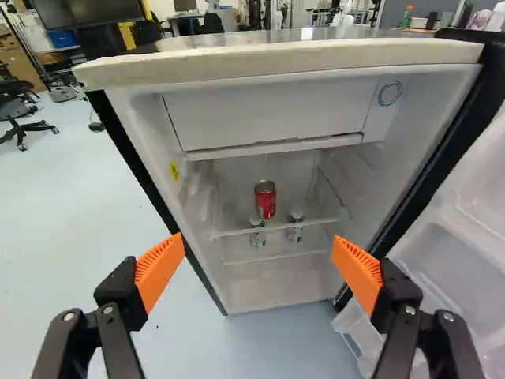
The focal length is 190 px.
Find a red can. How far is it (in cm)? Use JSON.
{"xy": [265, 199], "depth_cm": 49.8}
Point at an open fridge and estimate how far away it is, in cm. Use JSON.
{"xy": [277, 69], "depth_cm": 19.6}
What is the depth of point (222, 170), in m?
0.674
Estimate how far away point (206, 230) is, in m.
0.467
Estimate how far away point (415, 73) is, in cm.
21.5
